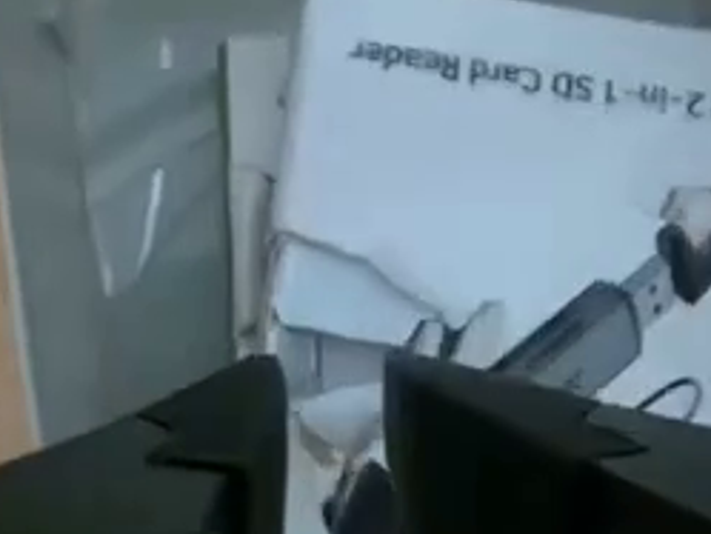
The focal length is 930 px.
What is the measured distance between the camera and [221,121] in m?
0.17

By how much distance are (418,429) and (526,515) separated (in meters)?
0.02

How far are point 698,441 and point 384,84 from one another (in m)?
0.09

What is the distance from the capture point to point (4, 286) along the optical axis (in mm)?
169

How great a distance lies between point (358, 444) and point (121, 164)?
0.07 metres

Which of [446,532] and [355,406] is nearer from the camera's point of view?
[446,532]

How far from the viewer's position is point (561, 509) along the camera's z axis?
0.230 ft

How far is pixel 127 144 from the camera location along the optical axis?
0.553ft

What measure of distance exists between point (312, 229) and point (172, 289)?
3.9cm

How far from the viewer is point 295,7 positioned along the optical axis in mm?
175

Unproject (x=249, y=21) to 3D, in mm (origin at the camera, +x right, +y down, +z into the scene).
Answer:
(-20, -47, 173)

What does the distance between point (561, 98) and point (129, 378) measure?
0.09 m

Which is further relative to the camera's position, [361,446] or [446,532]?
[361,446]

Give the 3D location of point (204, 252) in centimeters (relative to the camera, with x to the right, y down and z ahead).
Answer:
(-2.8, -0.3, 17.0)

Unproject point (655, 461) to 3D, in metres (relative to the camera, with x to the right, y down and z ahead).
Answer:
(0.020, 0.013, 0.067)

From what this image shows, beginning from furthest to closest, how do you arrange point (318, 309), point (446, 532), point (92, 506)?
point (318, 309) > point (446, 532) > point (92, 506)

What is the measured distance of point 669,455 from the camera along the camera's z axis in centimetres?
6.9

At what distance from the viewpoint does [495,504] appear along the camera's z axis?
79 millimetres

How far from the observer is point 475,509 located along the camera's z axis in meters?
0.08

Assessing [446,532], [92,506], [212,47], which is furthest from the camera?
[212,47]

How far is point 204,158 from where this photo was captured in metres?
0.17

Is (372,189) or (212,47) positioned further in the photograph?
(212,47)

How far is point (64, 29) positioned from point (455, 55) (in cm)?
7.0
